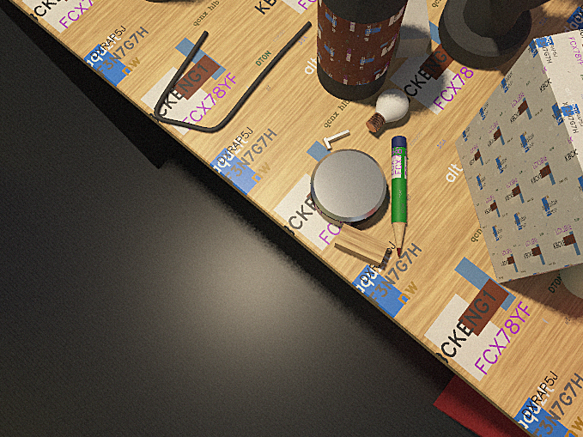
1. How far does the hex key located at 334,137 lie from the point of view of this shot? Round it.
57 cm.
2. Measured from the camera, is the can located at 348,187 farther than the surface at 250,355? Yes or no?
No.
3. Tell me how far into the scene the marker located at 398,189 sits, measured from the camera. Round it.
54 cm.
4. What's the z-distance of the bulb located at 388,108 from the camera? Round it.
55 cm.
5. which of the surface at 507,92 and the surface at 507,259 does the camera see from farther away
The surface at 507,259.
